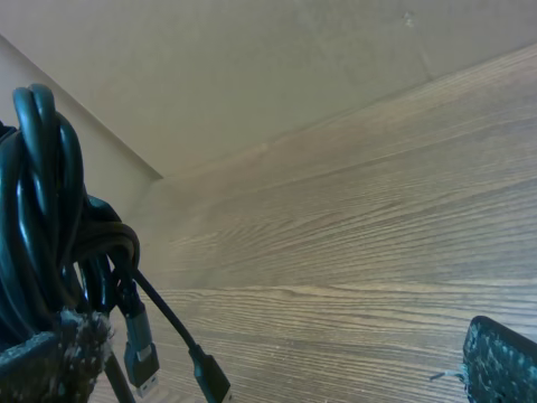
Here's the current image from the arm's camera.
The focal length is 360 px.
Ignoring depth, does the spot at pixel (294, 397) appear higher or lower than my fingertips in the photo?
lower
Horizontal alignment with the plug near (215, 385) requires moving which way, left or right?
left
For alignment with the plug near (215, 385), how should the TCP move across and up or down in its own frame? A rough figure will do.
left by 0.04 meters, down by 0.10 meters
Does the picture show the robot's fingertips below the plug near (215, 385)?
no
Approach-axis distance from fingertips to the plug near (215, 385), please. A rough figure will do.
about 0.07 meters
